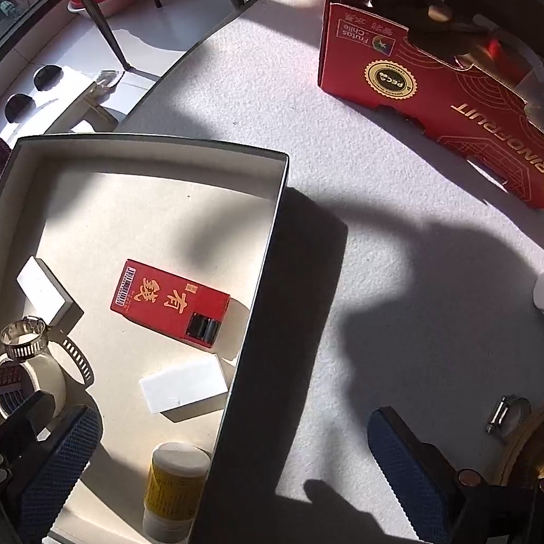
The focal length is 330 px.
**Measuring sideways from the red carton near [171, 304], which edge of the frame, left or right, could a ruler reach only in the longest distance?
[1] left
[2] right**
2

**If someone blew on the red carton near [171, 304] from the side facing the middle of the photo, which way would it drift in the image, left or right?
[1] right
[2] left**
2

